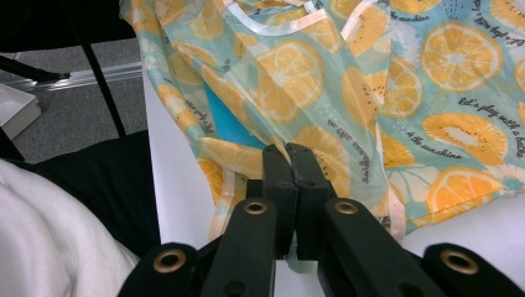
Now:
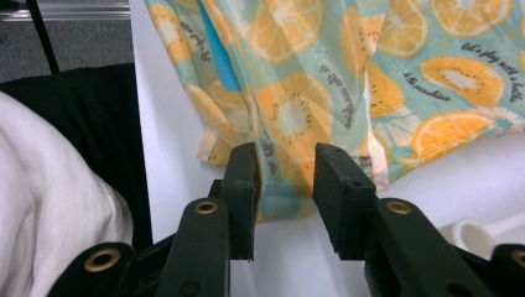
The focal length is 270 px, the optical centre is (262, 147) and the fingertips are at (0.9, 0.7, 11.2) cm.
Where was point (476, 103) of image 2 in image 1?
[483, 161]
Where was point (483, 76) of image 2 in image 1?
[484, 132]
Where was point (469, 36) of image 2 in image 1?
[465, 91]
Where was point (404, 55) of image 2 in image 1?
[403, 115]
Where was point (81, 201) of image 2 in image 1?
[110, 277]
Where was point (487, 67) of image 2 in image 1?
[487, 122]
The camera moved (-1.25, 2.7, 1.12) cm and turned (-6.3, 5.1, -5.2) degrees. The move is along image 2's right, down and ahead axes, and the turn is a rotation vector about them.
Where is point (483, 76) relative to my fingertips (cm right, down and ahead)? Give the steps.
Match in image 1: (484, 132)
Lens distortion: small
With the camera's turn undone = (484, 132) rotated by (6.3, -5.1, 5.2) degrees = (450, 122)
Shift in y = 122 - 76 = 46 px
Pixels from centre = 122 - 147 = -25 px
Depth = (focal length * move down - pixels from centre * move ahead) / shift = (270 * 2.7 - (-25) * 1.12) / 46 = (729 - (-28)) / 46 = 757 / 46 = 16.5 cm
Right of the camera ~ 13.7 cm
Down from the camera ~ -4.4 cm
From the fingertips = (right, down, depth) - fingertips = (13.7, -4.4, 16.5) - (0.9, 0.7, 11.2) = (12.8, -5.1, 5.3) cm
Between the fingers? no
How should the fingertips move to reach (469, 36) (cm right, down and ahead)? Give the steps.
Match in image 1: (465, 91)
Lens distortion: small
With the camera's turn undone = (465, 91) rotated by (6.3, -5.1, 5.2) degrees = (439, 81)
Shift in y = 81 - 36 = 45 px
Pixels from centre = 81 - 147 = -66 px
Depth = (focal length * move down - pixels from centre * move ahead) / shift = (270 * 2.7 - (-66) * 1.12) / 45 = (729 - (-73.92)) / 45 = 802.92 / 45 = 17.8 cm
Right of the camera ~ 13.9 cm
Down from the camera ~ -7.4 cm
From the fingertips = (right, down, depth) - fingertips = (13.9, -7.4, 17.8) - (0.9, 0.7, 11.2) = (13.0, -8.1, 6.6) cm
Between the fingers? no
